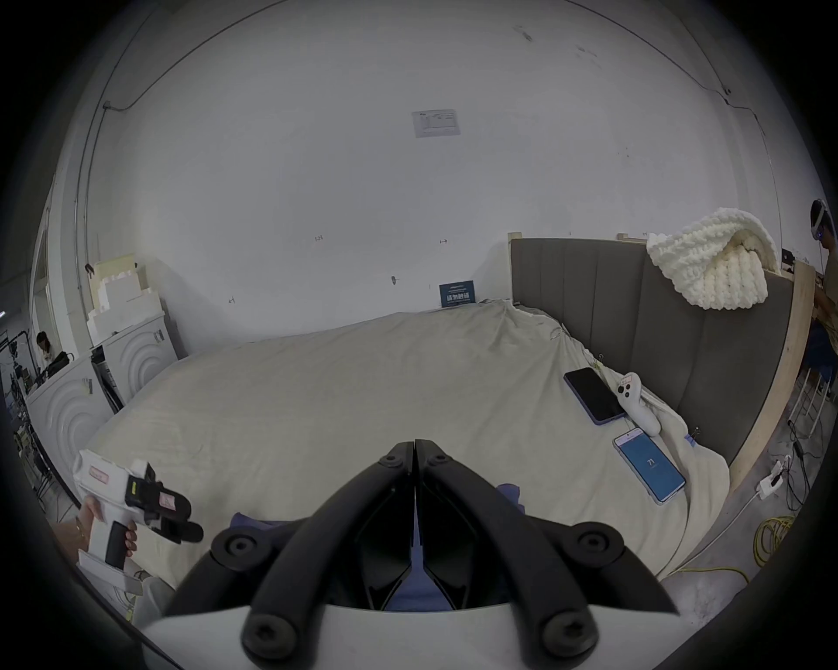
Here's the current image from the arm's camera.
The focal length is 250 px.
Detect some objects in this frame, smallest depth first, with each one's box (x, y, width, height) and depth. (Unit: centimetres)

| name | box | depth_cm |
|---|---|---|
| black smartphone | [564, 367, 61, 58] | 39.6 |
| dark blue sign | [440, 280, 36, 28] | 125.8 |

